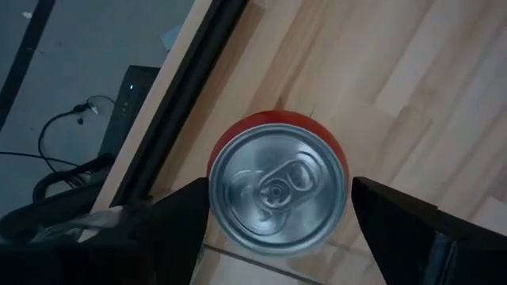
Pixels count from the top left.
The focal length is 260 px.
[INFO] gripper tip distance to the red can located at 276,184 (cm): 0.9
